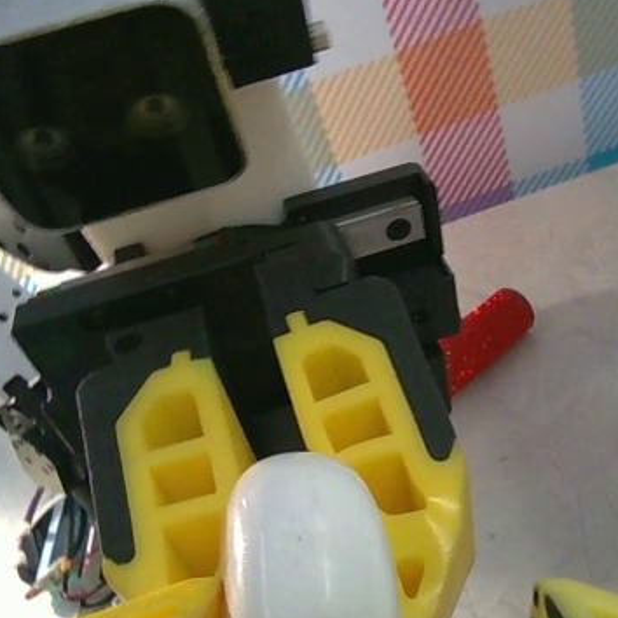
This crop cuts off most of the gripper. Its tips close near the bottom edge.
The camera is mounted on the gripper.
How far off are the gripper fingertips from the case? 2 cm
